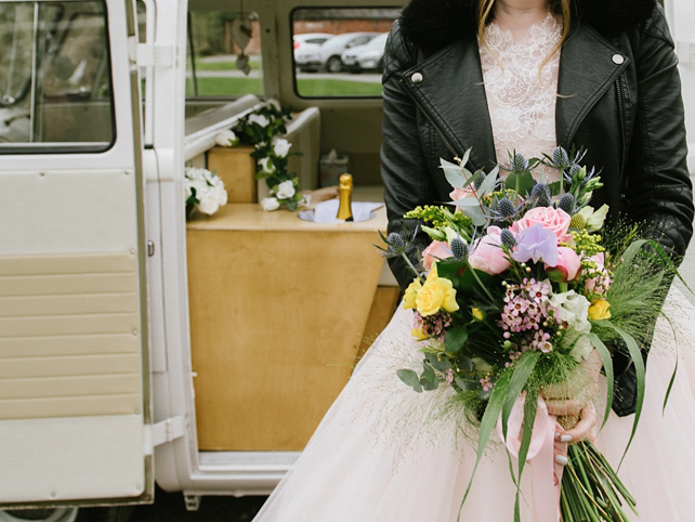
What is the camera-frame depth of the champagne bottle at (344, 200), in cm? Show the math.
Edges: (345, 173), (344, 221)
Physical span across the view: about 20.8 cm
Span in the image = sqrt((345 - 344)^2 + (221 - 173)^2) = 48 px
Focal length: about 760 px
Distance = focal length * physical span / span in the image = 760 * 20.8 / 48 = 329.3 cm
